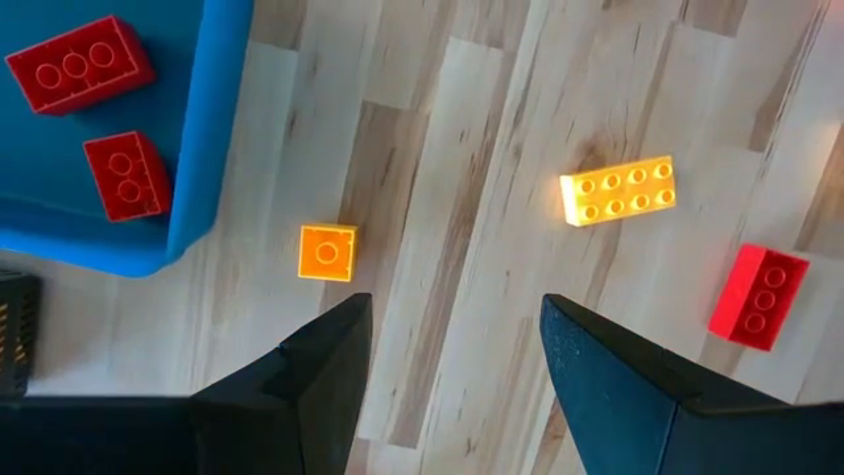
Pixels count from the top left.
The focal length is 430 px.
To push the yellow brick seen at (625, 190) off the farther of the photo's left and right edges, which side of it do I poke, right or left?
right

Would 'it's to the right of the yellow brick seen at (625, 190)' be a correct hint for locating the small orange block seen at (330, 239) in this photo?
no

